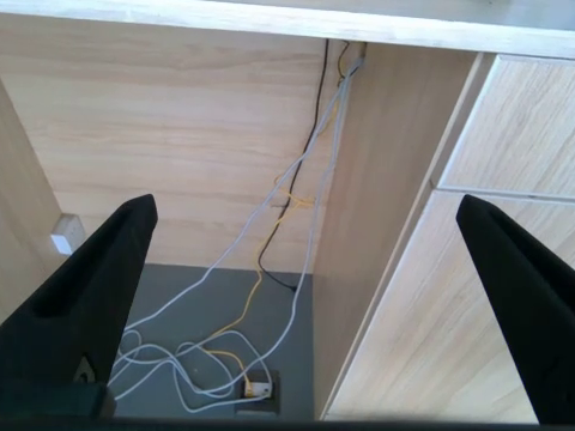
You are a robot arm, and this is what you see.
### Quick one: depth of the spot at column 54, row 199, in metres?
About 1.075 m from the camera.

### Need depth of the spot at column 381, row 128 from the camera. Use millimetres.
Its depth is about 578 mm.

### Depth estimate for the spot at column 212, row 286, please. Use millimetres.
Somewhere near 1214 mm.

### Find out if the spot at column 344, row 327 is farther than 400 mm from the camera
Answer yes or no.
yes

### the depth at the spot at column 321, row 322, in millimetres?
Its depth is about 989 mm.

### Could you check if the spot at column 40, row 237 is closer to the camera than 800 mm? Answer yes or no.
no

